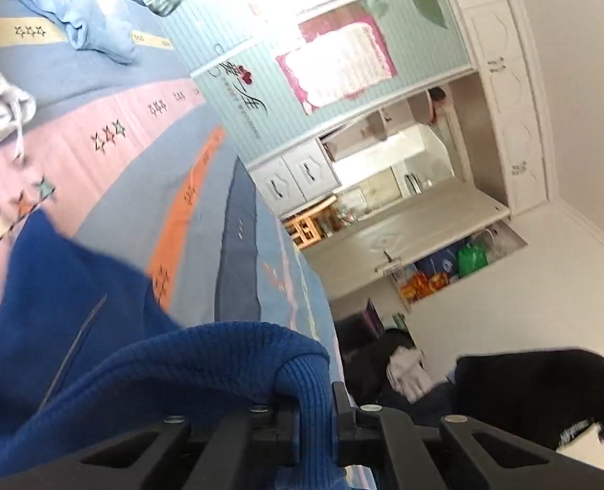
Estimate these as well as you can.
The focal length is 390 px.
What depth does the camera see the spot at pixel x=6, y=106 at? 0.9 feet
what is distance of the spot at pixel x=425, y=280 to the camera 9.5 feet
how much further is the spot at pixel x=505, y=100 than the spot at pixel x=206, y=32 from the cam 1.4 feet
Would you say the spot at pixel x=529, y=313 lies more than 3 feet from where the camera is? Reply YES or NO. YES
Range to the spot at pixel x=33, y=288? 0.8 feet
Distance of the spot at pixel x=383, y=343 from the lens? 6.8 feet
